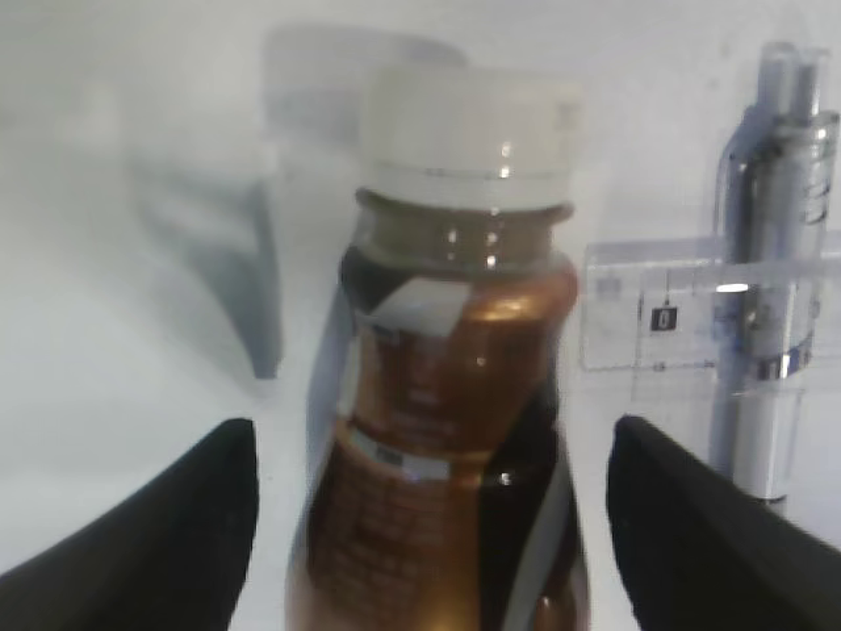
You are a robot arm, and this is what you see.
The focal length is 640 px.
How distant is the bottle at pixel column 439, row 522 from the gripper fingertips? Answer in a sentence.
The distance from the fingertips to the bottle at pixel column 439, row 522 is 2.4 centimeters.
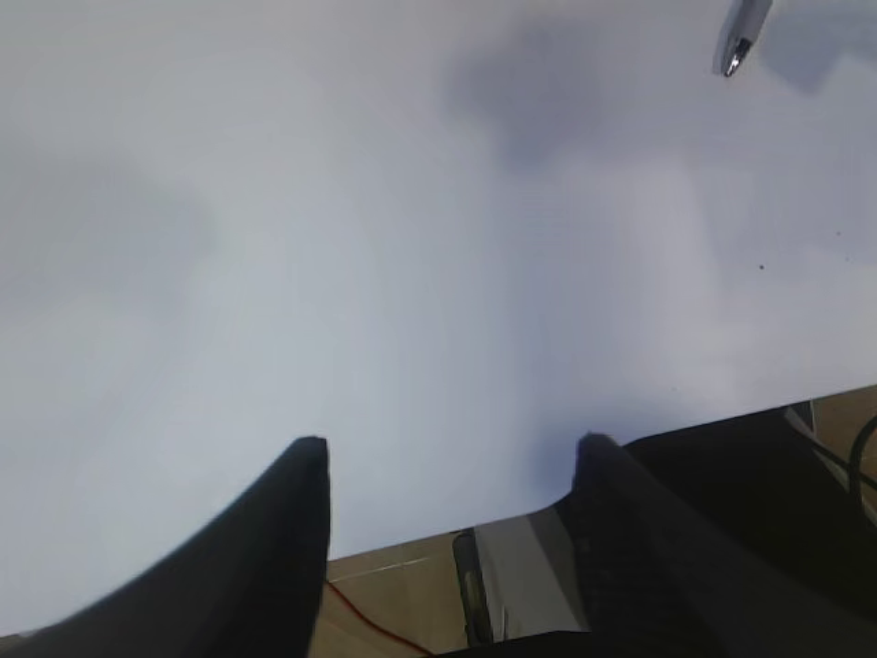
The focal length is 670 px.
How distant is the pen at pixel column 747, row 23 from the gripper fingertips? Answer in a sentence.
The distance from the fingertips to the pen at pixel column 747, row 23 is 28.1 centimeters.
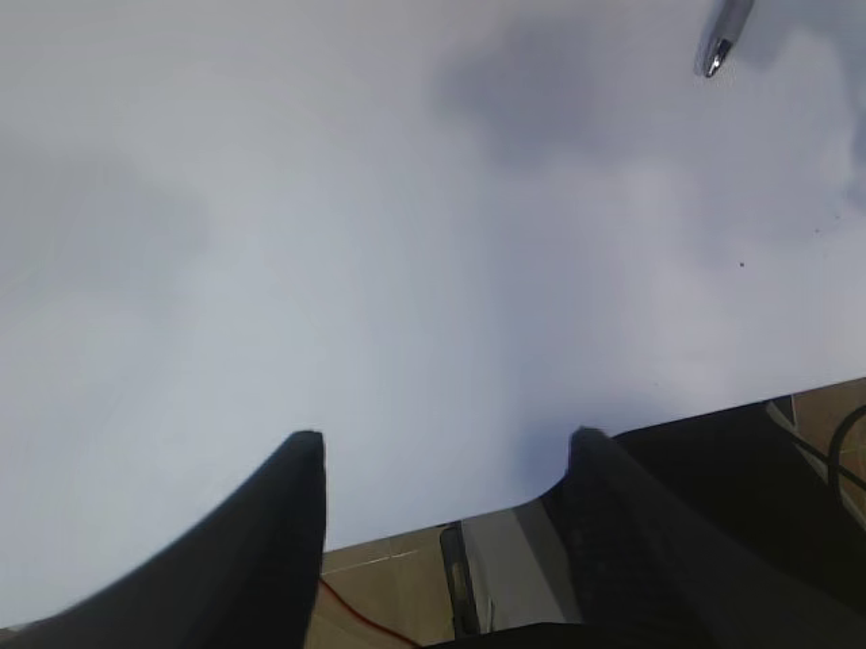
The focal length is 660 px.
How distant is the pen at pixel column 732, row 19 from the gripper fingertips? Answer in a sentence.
The distance from the fingertips to the pen at pixel column 732, row 19 is 28.2 centimeters.
